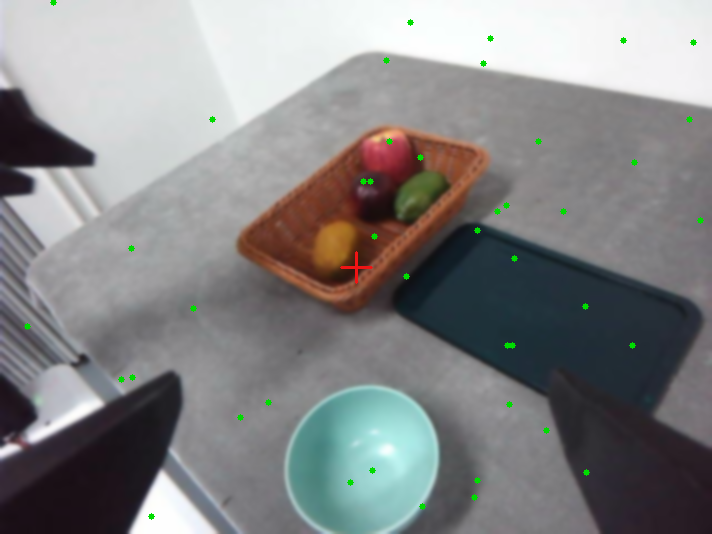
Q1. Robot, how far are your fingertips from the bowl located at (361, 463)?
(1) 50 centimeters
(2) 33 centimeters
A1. 2

